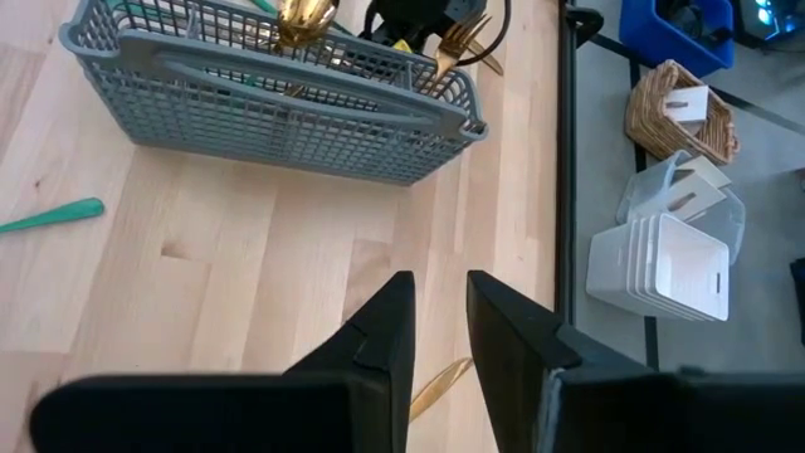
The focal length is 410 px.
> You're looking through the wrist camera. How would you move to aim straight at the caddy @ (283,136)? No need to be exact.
left by 119 mm / up by 0 mm
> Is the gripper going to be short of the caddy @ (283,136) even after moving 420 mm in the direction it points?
no
